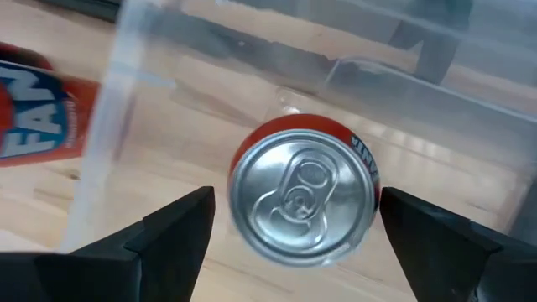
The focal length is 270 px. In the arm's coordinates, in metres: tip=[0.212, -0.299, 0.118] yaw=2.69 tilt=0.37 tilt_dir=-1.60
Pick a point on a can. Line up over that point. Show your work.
Can: pixel (304, 184)
Going straight down, the gripper lands at: (298, 200)
Error right in the picture ≈ 0.003 m
Error up in the picture ≈ 0.008 m
Picture right, in the arm's axes = (cos(yaw), sin(yaw)) = (cos(2.69), sin(2.69)) = (-0.900, 0.436)
Picture up, in the arm's axes = (-sin(yaw), cos(yaw)) = (-0.436, -0.900)
Move = error right * picture right + error up * picture up = 0.003 * (-0.900, 0.436) + 0.008 * (-0.436, -0.900) = (-0.006, -0.006) m
Target = tip + move = (0.212, -0.299) + (-0.006, -0.006) = (0.206, -0.305) m
Distance to move = sqrt((-0.006)^2 + (-0.006)^2) = 0.008 m
Lined up to begin with (within 0.02 m)? 0.008 < 0.02, so yes
